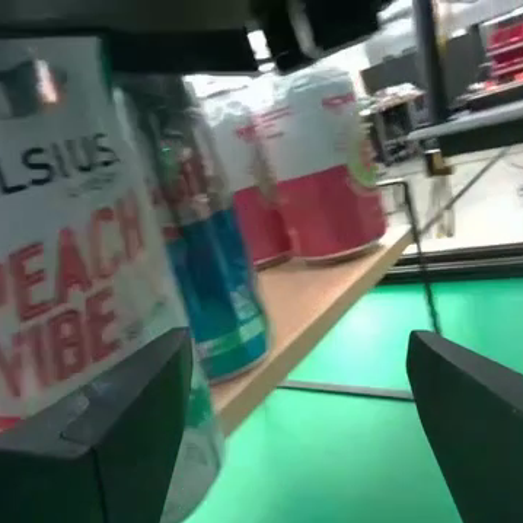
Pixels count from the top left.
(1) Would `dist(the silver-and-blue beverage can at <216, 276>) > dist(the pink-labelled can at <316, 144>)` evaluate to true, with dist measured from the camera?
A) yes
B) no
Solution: B)
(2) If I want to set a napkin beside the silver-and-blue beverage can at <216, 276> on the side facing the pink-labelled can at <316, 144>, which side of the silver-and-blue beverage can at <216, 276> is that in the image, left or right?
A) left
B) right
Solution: B)
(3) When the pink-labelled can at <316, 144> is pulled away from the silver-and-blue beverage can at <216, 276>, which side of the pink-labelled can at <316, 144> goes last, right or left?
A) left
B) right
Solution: A)
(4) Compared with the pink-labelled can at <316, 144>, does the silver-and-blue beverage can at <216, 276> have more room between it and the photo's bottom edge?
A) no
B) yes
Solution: A)
